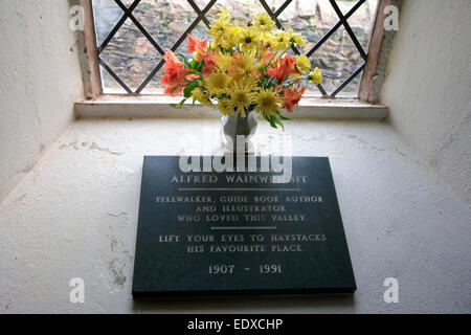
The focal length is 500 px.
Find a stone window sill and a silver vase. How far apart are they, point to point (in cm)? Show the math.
Stone window sill: at (205, 112), depth: about 127.7 cm
Silver vase: at (239, 129), depth: about 111.0 cm
Offset across the image: about 10.1 cm
Depth offset = 127.7 - 111.0 = 16.7 cm
Distance = sqrt(offset across the image^2 + depth offset^2) = sqrt(10.1^2 + 16.7^2) = 19.5 cm
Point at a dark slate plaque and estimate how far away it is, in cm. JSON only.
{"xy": [240, 231], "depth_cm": 100.4}
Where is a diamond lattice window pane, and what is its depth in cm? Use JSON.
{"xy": [130, 57], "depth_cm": 127.1}
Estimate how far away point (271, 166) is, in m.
1.129
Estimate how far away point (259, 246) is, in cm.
98.7
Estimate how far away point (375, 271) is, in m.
0.982
